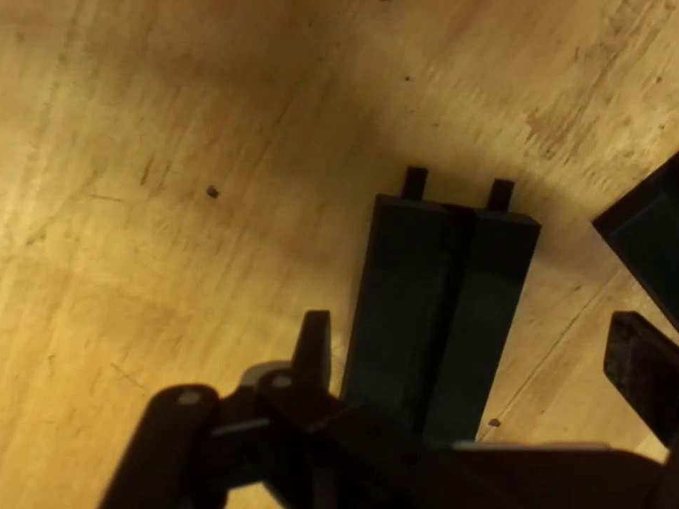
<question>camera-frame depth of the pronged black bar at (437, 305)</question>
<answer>21.1 centimeters.</answer>
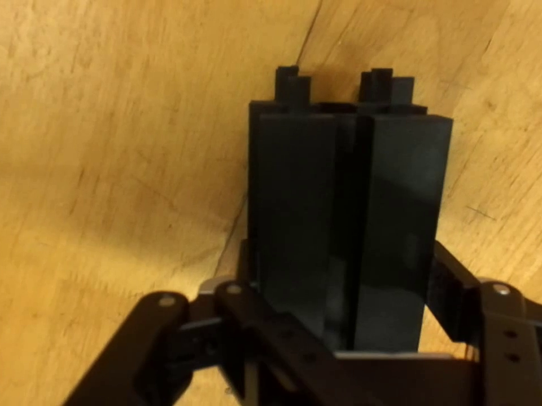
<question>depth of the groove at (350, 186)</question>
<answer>14.5 centimeters.</answer>
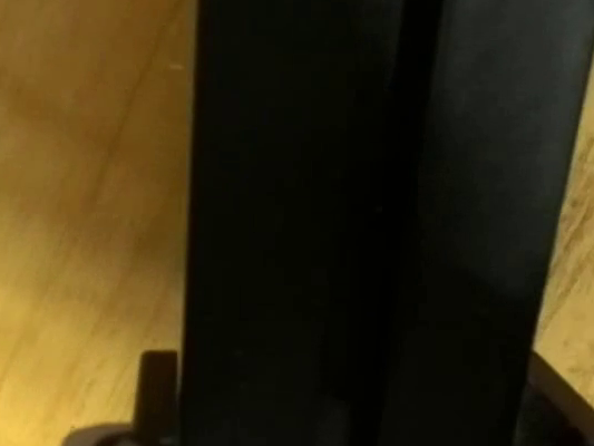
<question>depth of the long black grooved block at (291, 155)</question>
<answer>14.1 centimeters.</answer>
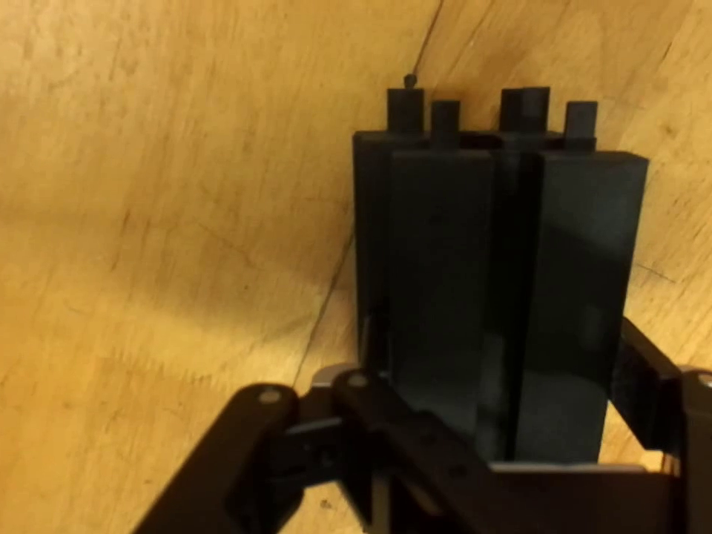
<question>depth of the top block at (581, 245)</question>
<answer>13.5 centimeters.</answer>
